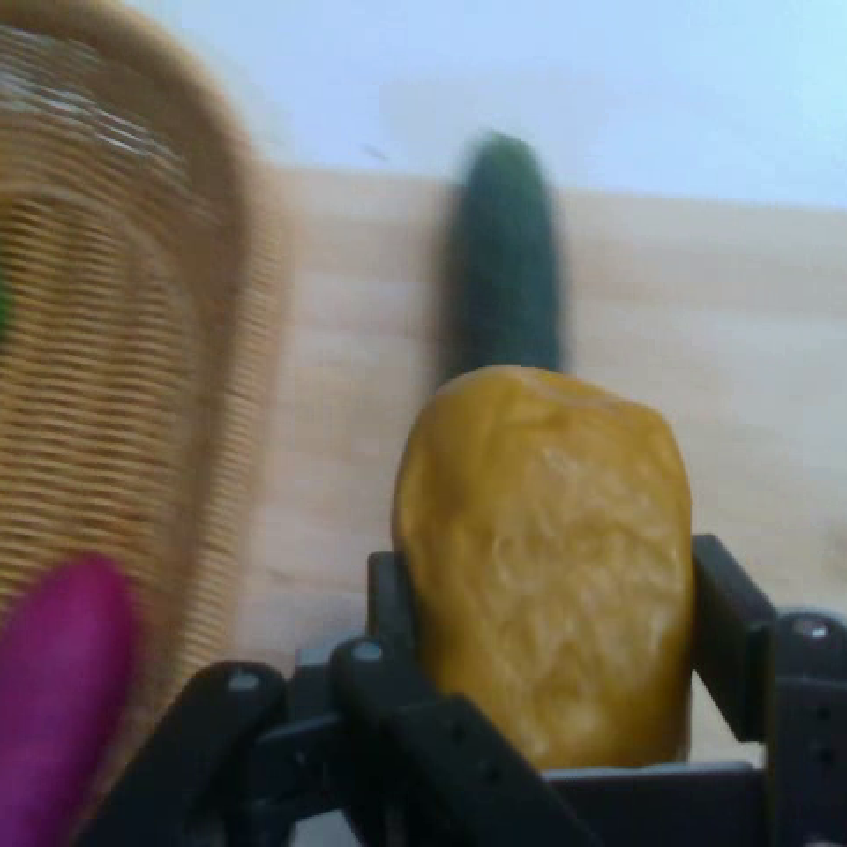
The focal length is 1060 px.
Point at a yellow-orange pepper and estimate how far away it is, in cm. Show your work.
Position in the image: (544, 554)
Edge pixels: (409, 571), (692, 561)
Size in pixels = √((692 − 409)² + (571 − 561)²) = 283 px
Physical size ≈ 4.4 cm
Depth = focal length × physical size ÷ size in pixels = 1060 × 4.4 ÷ 283 = 16.5 cm
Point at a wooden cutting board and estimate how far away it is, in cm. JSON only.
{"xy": [775, 352], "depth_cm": 36.8}
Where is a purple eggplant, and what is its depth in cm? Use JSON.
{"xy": [44, 704], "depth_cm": 29.8}
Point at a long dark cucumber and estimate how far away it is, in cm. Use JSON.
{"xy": [507, 258], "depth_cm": 37.3}
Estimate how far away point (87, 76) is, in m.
0.398
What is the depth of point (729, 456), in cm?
35.5
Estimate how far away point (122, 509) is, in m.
0.366
